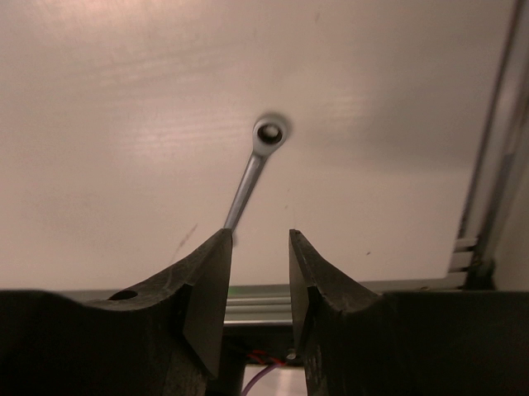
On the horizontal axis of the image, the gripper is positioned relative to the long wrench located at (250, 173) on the right.
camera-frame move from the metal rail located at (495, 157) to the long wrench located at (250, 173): 16.9 cm left, 1.0 cm down and 1.7 cm forward
